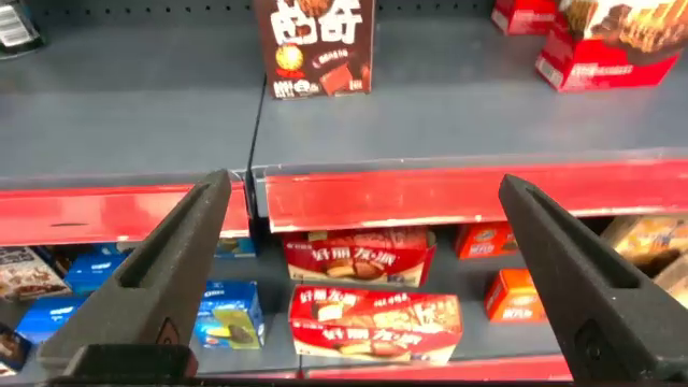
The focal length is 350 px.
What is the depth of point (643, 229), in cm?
58.3
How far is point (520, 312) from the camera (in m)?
0.568
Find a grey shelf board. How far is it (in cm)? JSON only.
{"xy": [462, 278], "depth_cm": 63.9}
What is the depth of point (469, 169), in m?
0.263
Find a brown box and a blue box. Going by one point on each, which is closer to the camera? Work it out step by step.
Brown box: at (316, 31), depth ≈ 29.8 cm
Blue box: at (230, 324), depth ≈ 51.4 cm
Compare the depths: 29.8 < 51.4
Answer: brown box
